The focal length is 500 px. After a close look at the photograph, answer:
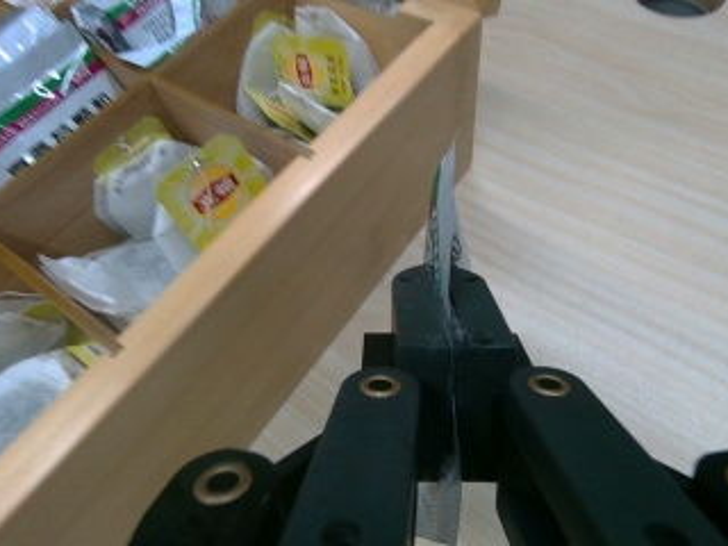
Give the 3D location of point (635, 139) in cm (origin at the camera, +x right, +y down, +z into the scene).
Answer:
(12.6, -6.2, 22.2)

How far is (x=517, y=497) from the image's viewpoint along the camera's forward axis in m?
0.071

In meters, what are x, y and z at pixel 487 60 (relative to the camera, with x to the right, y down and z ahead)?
(0.067, -0.115, 0.263)

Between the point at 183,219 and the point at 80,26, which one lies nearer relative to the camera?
the point at 183,219

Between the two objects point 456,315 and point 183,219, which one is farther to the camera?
point 183,219

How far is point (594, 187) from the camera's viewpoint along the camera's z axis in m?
0.212

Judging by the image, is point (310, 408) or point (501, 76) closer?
point (310, 408)

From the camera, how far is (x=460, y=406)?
8.0 centimetres

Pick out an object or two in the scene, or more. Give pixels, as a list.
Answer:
- thin tea sachet [440, 224]

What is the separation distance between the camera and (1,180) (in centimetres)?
16.0

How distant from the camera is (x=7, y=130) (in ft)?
0.531

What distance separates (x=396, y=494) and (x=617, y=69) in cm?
26.6

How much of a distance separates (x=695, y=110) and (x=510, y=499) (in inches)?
9.21

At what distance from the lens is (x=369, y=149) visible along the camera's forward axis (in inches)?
5.74

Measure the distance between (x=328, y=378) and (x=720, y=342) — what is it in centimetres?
14.2

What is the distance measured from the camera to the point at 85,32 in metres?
0.177

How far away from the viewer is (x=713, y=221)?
19.5 cm

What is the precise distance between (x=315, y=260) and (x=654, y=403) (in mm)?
124
